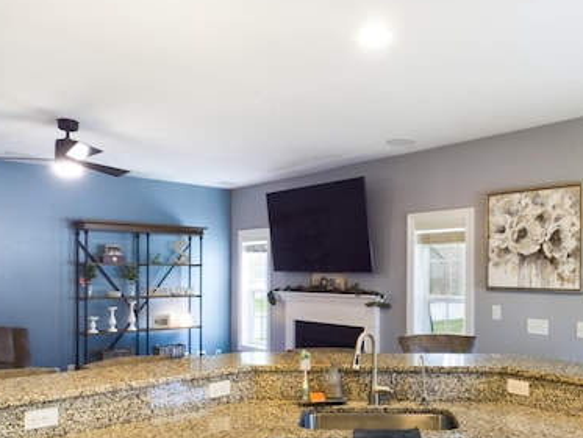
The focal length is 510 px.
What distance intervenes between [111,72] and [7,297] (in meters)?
3.51

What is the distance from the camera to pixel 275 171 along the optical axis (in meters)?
5.92

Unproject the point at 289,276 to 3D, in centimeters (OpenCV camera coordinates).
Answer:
(0, 71, 624)

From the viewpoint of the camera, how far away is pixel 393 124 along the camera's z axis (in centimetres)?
396

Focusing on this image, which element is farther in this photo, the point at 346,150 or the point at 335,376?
the point at 346,150

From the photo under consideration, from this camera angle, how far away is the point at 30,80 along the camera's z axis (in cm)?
334

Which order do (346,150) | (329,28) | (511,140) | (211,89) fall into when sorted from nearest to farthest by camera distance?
(329,28) < (211,89) < (511,140) < (346,150)

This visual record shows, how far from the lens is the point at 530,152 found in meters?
3.89

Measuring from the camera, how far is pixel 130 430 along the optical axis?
2.10 meters

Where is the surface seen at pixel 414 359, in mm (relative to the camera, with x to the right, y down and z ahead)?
(677, 764, 2641)

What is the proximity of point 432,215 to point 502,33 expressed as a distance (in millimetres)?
2311

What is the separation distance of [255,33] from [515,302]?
2.80 meters

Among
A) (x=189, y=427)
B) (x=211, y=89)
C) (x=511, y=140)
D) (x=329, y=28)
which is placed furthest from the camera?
(x=511, y=140)

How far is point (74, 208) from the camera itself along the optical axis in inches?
240

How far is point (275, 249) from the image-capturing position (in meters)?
6.08

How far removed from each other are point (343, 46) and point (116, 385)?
6.33 feet

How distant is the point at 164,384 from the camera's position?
2313 millimetres

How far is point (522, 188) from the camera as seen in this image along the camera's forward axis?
12.8 ft

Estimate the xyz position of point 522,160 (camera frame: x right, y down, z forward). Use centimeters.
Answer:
(186, -47, 393)

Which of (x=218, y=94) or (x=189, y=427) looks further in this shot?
(x=218, y=94)

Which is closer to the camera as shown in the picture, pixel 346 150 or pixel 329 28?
pixel 329 28

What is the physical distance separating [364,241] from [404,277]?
1.79 ft

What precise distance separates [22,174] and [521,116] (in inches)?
197
